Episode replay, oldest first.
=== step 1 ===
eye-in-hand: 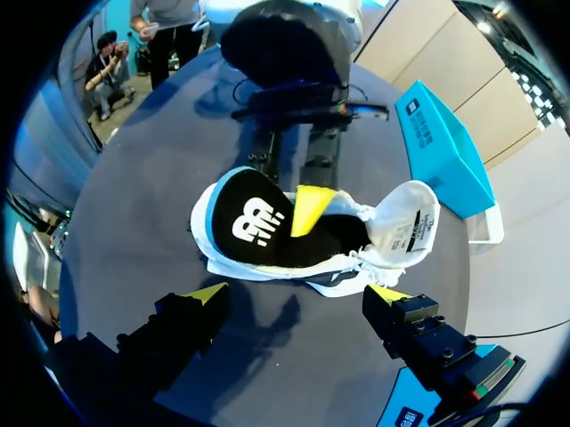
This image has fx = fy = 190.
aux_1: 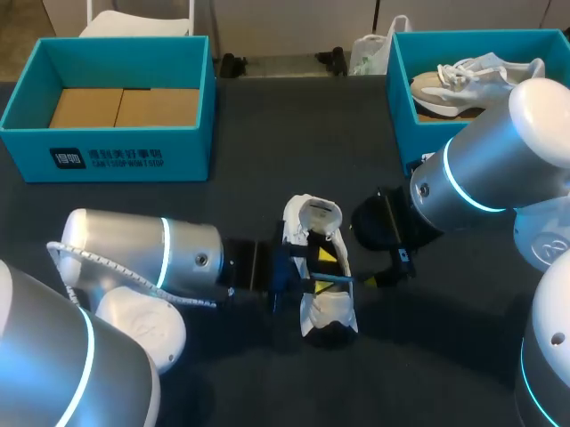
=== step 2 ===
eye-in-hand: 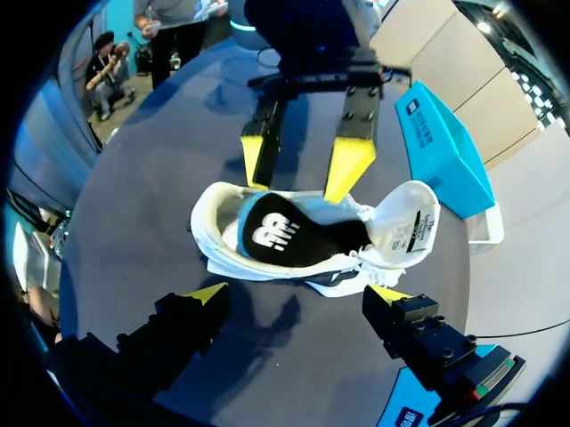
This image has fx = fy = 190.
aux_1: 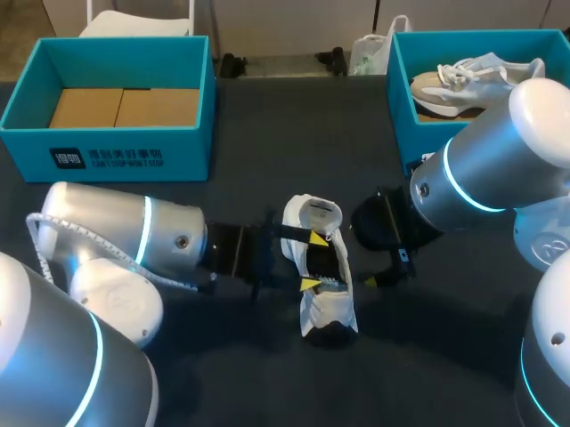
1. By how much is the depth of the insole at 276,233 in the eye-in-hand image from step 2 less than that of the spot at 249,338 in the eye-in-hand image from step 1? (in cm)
2.9
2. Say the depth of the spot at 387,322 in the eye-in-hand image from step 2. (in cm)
7.6
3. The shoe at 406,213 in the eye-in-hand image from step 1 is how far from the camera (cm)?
13.6
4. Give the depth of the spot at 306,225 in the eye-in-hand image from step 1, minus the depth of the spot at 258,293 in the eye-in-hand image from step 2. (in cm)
-8.6
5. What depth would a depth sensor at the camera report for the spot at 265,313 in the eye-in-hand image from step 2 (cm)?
20.9
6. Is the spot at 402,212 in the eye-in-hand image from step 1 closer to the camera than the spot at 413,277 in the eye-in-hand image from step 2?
yep
